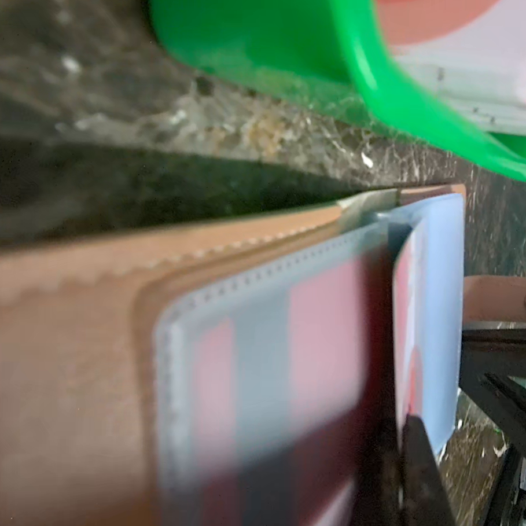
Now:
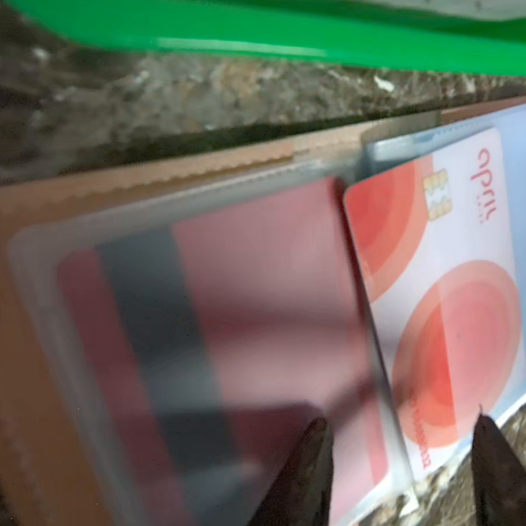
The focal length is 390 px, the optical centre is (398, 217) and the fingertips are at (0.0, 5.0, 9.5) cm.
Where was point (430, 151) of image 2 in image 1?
[414, 226]
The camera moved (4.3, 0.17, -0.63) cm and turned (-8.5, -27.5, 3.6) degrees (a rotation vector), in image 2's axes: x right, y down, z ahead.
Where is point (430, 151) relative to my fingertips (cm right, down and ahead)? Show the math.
Same point in image 1: (414, 226)
Lens distortion: small
Corrected for the turn = (414, 226) rotated by (8.5, 27.5, -3.6) degrees = (622, 156)
Parallax in x = 622 - 430 = 192 px
Pixels from centre = 622 - 398 = 224 px
Depth = (focal length · move right - pixels from centre · move ahead) / parallax = (390 · 4.3 - 224 · (-0.63)) / 192 = (1677 - (-141.12)) / 192 = 1818.12 / 192 = 9.5 cm
Right of the camera = (x - centre x) · depth / focal length = (430 - 398) · 9.5 / 390 = 0.8 cm
Down from the camera = (y - centre y) · depth / focal length = (151 - 217) · 9.5 / 390 = -1.6 cm
Offset = (right, down, depth) - fingertips = (0.8, -1.6, 9.5) - (0.0, 5.0, 9.5) = (0.8, -6.6, 0.0) cm
Between the fingers? no
